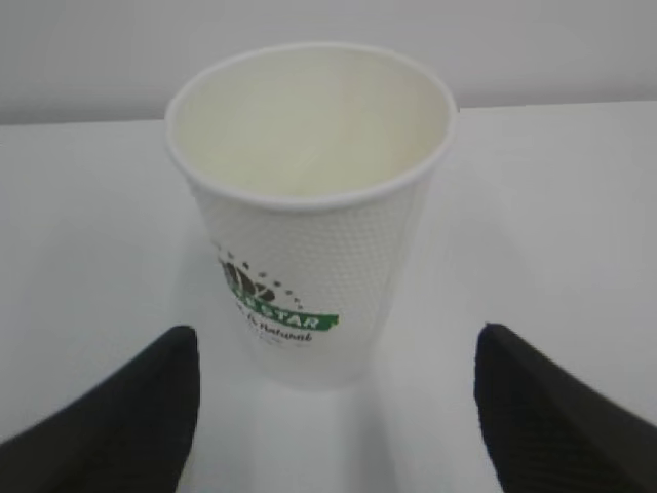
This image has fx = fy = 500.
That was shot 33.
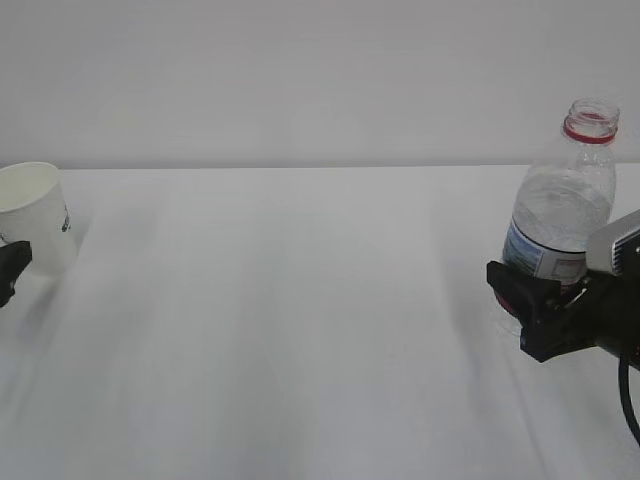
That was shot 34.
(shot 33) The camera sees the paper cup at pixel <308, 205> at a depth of 12.2 cm.
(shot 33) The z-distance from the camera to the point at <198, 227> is 28.3 cm.
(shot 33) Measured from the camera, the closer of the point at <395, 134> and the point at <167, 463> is the point at <167, 463>.
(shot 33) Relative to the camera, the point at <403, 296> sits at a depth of 24.7 cm.
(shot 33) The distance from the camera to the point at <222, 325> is 23.4 cm.
